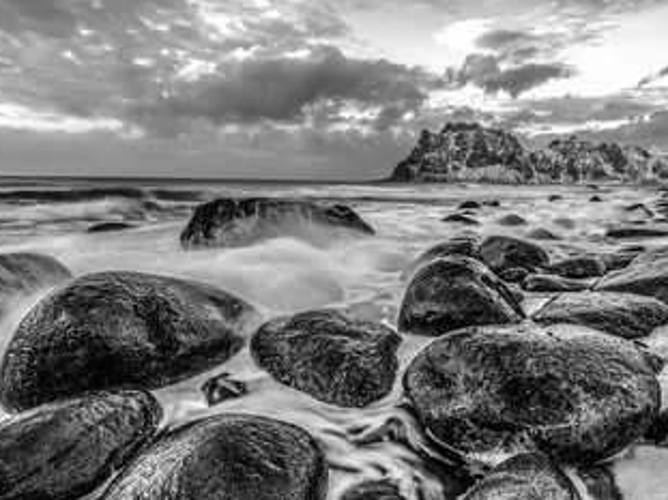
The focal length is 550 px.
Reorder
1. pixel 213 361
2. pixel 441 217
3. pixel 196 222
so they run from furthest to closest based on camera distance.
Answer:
pixel 441 217, pixel 196 222, pixel 213 361

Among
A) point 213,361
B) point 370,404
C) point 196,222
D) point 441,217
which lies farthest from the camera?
point 441,217

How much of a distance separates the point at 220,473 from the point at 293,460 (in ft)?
1.20

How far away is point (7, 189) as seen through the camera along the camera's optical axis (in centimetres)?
2903

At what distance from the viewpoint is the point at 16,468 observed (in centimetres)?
290

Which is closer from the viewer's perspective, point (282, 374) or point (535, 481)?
point (535, 481)

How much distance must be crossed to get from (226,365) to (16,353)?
4.36 feet

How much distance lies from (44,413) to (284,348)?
58.5 inches

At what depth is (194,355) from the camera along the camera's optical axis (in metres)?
4.25

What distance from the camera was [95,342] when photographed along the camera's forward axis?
3918 millimetres

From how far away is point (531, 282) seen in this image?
6.33m

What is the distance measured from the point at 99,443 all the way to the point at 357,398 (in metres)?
1.47

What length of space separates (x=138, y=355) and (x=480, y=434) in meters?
2.39

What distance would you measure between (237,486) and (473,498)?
41.5 inches

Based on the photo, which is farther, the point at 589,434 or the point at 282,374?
the point at 282,374

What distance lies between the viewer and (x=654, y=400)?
2.81 metres

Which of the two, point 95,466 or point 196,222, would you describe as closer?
point 95,466

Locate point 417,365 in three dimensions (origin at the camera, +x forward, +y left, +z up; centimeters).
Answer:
(350, -56, -77)

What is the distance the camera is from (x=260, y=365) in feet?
13.9

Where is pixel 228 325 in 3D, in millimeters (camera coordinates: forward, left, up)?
(4703, 826, -645)

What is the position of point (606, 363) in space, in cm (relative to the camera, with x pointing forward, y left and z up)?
(294, -161, -67)

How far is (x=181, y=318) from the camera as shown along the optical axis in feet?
14.2

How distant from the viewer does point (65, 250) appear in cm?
1072
